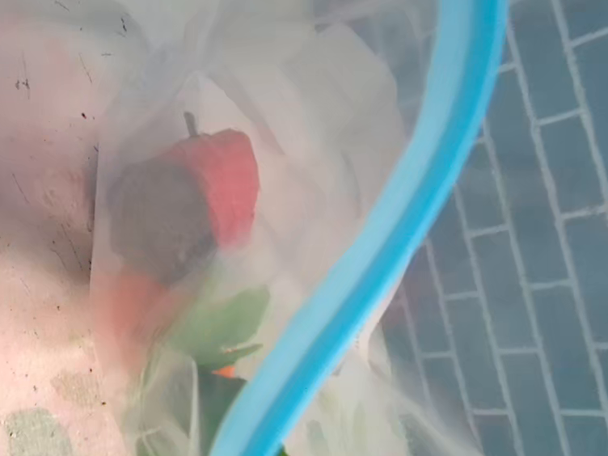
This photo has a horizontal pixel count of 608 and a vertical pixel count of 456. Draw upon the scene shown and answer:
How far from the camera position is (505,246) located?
0.750 metres

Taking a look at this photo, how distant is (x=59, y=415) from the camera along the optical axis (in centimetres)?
25.2

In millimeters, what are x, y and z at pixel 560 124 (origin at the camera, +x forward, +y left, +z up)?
(711, -258, 104)

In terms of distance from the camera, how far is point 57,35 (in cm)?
30.1

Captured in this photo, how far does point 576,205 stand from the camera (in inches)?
28.52

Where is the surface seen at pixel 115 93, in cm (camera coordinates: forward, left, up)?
(33.7, 12.2, 8.2)

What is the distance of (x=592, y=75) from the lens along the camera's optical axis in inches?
27.05

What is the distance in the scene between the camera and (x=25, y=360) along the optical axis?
9.42 inches

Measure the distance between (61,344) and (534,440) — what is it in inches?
25.78

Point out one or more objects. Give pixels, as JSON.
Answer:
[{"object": "thin light blue zipper strip", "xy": [467, 39]}]

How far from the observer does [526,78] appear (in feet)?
2.328

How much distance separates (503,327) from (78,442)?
23.81 inches

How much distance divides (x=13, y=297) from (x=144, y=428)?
11.1cm

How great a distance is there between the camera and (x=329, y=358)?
115 millimetres

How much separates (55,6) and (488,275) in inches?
23.79
